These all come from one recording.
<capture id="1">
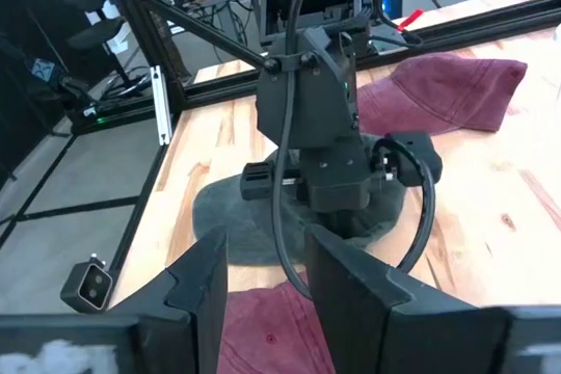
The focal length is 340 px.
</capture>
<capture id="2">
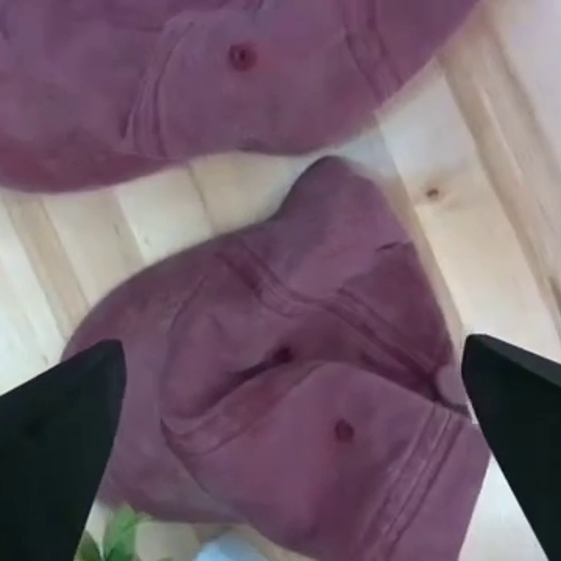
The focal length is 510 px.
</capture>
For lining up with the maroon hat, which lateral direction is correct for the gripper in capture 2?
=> left
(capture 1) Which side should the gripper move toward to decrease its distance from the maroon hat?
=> right
